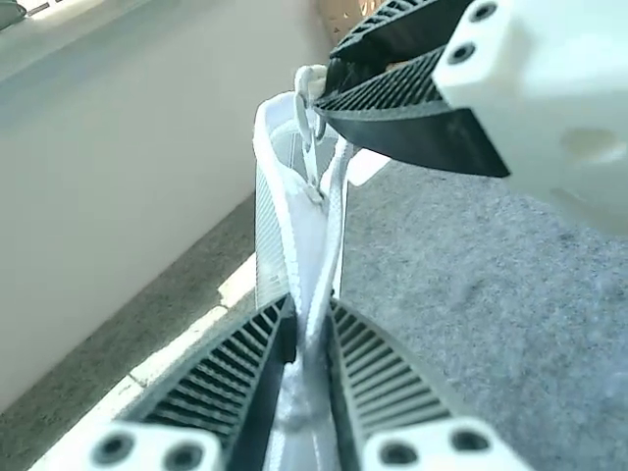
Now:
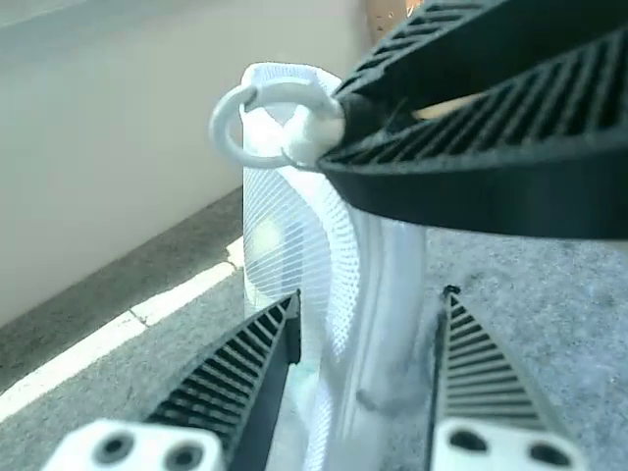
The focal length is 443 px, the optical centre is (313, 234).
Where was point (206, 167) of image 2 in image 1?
[184, 206]
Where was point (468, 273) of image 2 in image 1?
[468, 283]
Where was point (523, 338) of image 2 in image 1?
[536, 350]
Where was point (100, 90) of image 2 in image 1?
[58, 153]
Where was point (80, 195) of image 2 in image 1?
[59, 263]
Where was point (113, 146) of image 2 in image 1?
[83, 207]
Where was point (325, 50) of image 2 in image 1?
[284, 64]
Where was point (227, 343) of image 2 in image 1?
on the gripper
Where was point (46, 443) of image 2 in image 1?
out of view
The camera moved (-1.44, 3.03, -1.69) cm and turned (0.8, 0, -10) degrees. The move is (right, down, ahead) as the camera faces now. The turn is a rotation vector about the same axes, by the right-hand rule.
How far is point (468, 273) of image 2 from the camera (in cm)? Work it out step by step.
Match in image 1: (468, 283)
Lens distortion: small
With the camera's turn undone = (468, 283) rotated by (-0.8, 0, 10) degrees = (457, 315)
Shift in y = 315 - 273 = 42 px
Pixels from centre = 315 - 234 = 81 px
Depth = (focal length * move down - pixels from centre * move ahead) / shift = (443 * 3.03 - 81 * (-1.69)) / 42 = (1342.29 - (-136.89)) / 42 = 1479.18 / 42 = 35.2 cm
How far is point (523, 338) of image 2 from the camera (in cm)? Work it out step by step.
Match in image 1: (536, 350)
Lens distortion: small
With the camera's turn undone = (536, 350) rotated by (-0.8, 0, 10) degrees = (513, 394)
Shift in y = 394 - 338 = 56 px
Pixels from centre = 394 - 234 = 160 px
Depth = (focal length * move down - pixels from centre * move ahead) / shift = (443 * 3.03 - 160 * (-1.69)) / 56 = (1342.29 - (-270.4)) / 56 = 1612.69 / 56 = 28.8 cm
